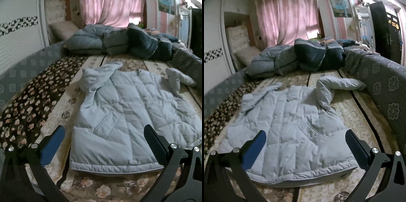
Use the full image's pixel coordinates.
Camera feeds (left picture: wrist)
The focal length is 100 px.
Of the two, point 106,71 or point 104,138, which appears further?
point 106,71

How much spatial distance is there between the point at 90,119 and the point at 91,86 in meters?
0.189

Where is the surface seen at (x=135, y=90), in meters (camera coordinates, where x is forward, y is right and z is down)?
(0.472, 0.176, -0.055)

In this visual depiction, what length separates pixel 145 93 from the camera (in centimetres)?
44.4

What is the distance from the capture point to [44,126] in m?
0.395

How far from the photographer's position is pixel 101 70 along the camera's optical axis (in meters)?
0.590

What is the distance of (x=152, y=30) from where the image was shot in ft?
3.592

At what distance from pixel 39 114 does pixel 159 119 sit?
0.591 metres

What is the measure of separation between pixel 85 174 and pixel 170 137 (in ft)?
1.028

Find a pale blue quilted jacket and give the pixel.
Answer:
(127, 118)

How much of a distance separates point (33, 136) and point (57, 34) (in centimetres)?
169.2

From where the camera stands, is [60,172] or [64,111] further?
[64,111]

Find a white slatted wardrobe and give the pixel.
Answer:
(10, 51)

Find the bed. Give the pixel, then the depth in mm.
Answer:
[30,105], 512 mm

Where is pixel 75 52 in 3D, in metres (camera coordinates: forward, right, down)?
(1.138, -0.341, -0.641)

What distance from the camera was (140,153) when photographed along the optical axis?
0.234 meters

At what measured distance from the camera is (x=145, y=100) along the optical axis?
1.339ft

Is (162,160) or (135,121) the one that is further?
(135,121)

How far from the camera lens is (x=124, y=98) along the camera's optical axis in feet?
1.423

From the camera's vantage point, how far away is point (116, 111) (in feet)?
1.273
